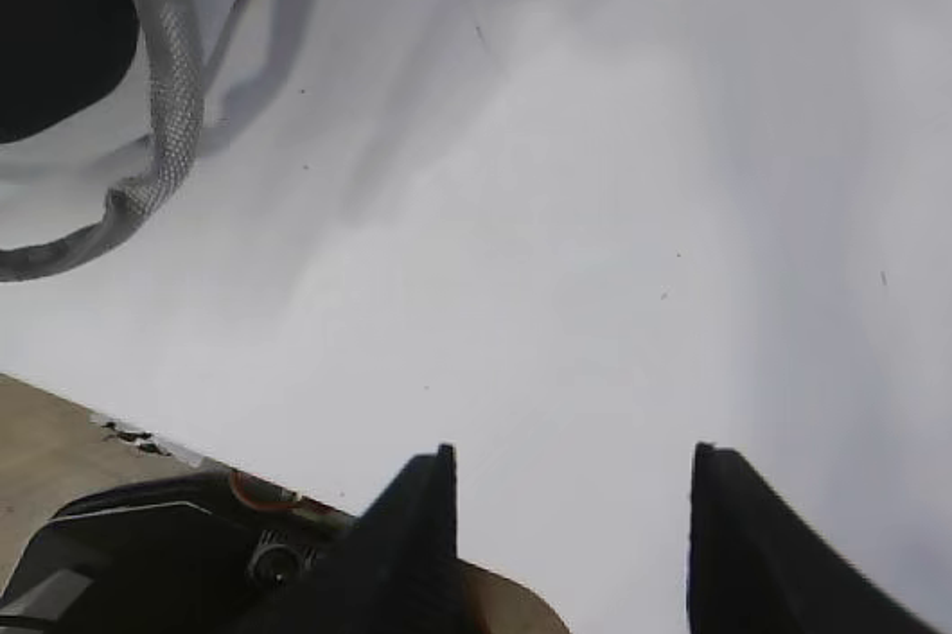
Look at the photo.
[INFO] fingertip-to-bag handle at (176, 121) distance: 9.1 in
